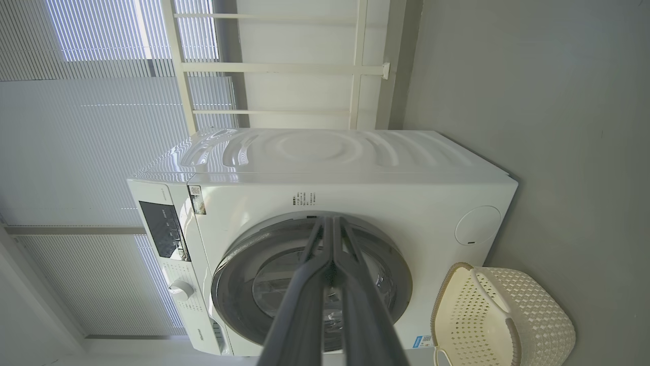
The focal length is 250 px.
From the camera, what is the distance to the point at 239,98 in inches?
46.75

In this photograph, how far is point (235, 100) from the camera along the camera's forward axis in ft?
3.912

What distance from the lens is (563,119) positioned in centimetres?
42.7

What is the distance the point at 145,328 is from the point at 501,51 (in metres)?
2.823

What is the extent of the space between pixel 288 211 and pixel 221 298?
253mm

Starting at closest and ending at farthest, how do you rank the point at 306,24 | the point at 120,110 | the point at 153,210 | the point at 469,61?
the point at 153,210 → the point at 469,61 → the point at 306,24 → the point at 120,110

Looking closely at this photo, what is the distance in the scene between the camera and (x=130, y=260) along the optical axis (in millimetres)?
1680

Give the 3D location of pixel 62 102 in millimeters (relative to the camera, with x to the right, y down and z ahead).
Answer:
(-1342, -404, 1212)

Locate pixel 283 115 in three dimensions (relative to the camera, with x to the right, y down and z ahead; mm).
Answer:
(-205, -323, 1220)

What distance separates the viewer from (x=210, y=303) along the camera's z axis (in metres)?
0.609

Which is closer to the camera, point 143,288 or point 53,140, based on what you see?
point 53,140

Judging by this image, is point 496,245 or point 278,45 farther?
point 278,45

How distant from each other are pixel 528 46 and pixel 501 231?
0.401 m

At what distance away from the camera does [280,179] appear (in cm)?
48.4

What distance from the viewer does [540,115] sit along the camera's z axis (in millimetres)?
475

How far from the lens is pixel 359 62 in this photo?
1112 mm

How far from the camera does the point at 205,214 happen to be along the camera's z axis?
493 millimetres

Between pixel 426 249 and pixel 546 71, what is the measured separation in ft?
1.373

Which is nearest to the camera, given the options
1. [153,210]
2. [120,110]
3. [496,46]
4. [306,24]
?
[153,210]

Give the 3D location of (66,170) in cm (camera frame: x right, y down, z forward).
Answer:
(-147.8, -6.6, 136.5)

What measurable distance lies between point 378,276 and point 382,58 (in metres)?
1.020

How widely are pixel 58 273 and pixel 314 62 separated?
231.9cm

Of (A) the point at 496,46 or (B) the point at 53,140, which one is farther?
(B) the point at 53,140
